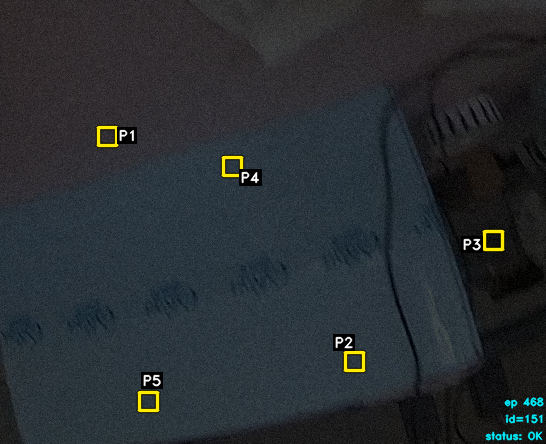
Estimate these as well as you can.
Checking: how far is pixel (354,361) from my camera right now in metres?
0.497 meters
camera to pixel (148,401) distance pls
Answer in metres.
0.520 meters
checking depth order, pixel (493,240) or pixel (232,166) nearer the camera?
pixel (232,166)
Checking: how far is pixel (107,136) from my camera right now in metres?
0.438 meters
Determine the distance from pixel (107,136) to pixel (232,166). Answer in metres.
0.140 meters
